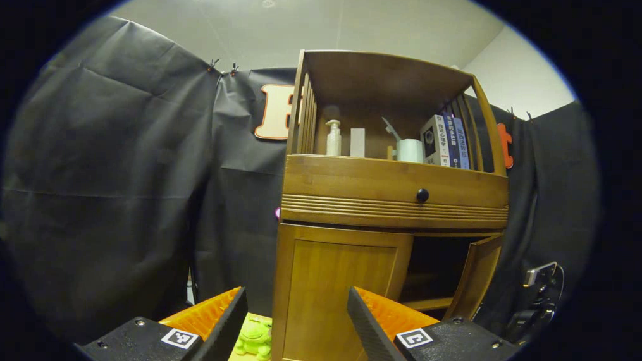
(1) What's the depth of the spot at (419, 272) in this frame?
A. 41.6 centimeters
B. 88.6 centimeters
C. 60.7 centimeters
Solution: C. 60.7 centimeters
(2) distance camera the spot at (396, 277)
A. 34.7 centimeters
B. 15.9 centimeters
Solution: A. 34.7 centimeters
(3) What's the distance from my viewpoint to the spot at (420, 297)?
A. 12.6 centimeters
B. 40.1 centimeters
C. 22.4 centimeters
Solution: B. 40.1 centimeters
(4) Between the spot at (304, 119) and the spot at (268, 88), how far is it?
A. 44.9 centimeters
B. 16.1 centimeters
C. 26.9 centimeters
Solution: A. 44.9 centimeters
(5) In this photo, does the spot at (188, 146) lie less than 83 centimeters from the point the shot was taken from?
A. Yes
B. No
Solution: A. Yes
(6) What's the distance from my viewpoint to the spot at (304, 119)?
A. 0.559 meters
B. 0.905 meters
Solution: A. 0.559 meters
